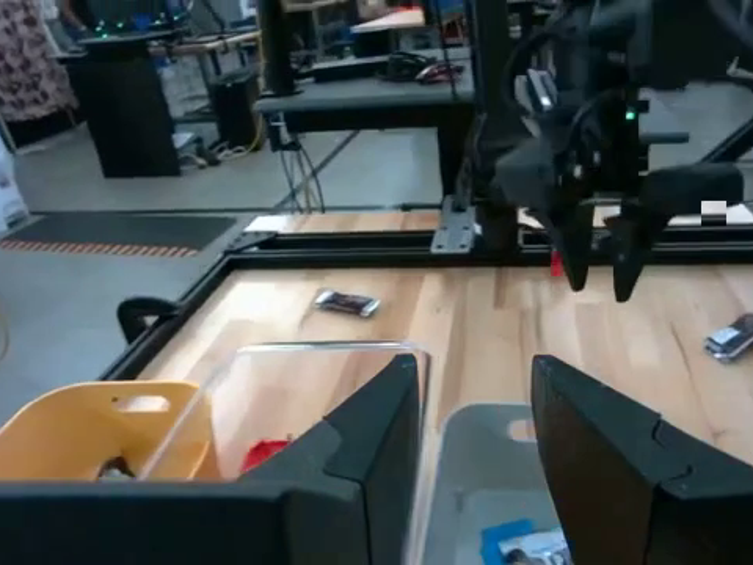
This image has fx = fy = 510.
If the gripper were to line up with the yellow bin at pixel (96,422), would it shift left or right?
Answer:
Left
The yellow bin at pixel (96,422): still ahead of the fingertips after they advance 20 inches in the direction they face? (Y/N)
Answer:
N
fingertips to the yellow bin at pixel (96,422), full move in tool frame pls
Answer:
Left 10.8 inches, down 7.1 inches, forward 9.4 inches
